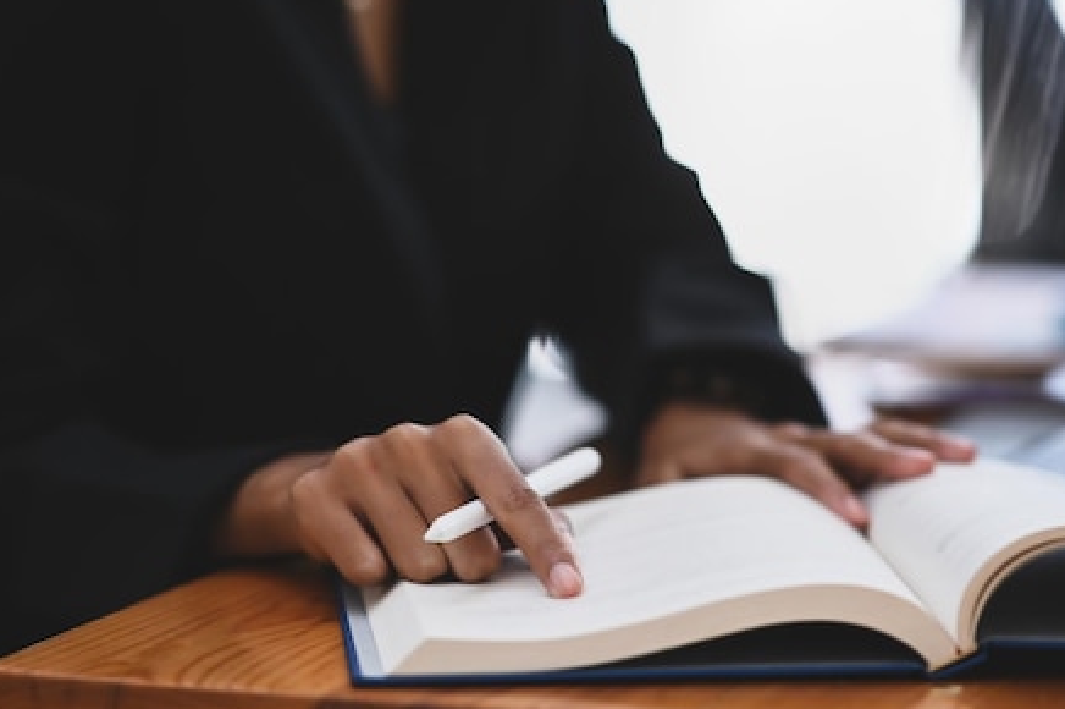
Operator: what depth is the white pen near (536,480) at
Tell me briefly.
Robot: Somewhere near 815mm.
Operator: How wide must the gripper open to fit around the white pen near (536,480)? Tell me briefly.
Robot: Looks like 9mm.
